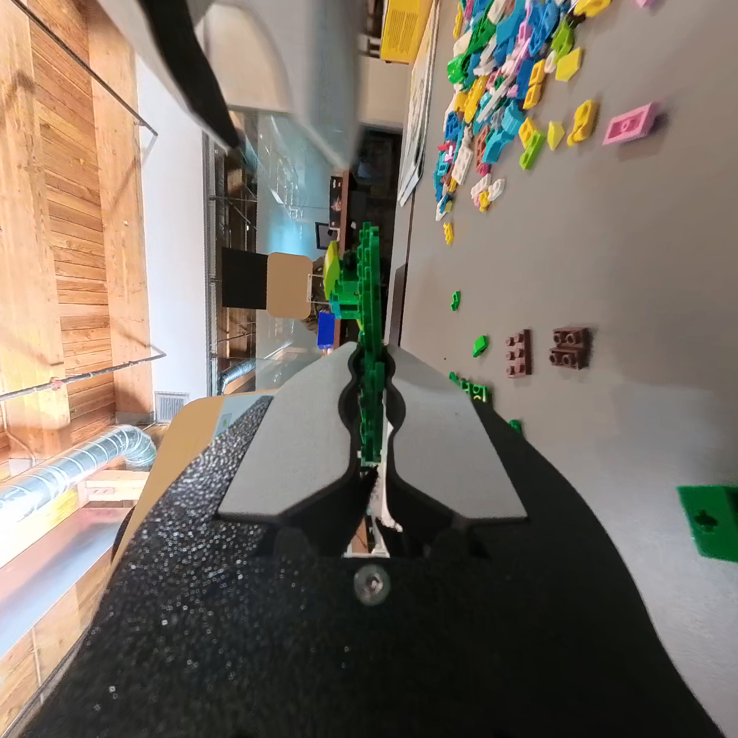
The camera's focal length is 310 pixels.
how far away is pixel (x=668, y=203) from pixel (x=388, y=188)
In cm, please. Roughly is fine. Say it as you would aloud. Four hundred thirty-six centimetres
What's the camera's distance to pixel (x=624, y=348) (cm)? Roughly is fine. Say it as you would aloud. Eleven centimetres
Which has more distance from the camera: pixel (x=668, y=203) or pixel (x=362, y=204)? Pixel (x=362, y=204)
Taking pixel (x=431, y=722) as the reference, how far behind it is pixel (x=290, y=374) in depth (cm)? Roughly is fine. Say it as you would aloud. Four hundred centimetres
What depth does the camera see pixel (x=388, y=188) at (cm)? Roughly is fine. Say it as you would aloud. Three hundred eighty-six centimetres
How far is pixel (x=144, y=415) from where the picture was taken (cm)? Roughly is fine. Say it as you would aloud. Three hundred eighty centimetres
